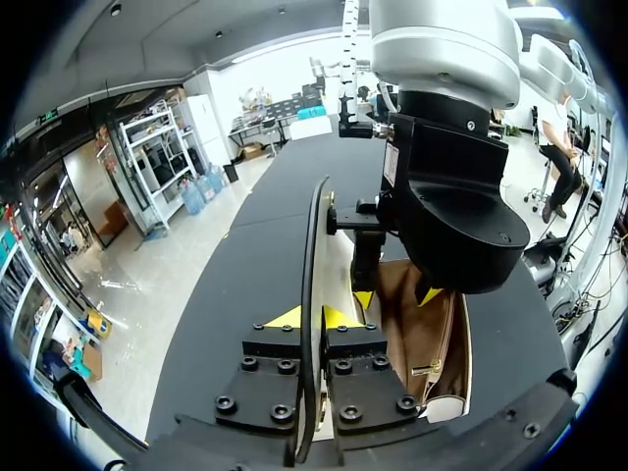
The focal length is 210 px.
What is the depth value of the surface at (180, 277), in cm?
186.2 cm

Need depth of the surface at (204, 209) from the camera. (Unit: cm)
311.7 cm

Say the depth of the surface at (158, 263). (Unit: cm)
218.1 cm

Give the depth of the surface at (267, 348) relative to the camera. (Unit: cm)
7.2 cm

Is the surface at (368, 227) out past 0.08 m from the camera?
yes

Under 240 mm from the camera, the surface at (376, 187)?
no

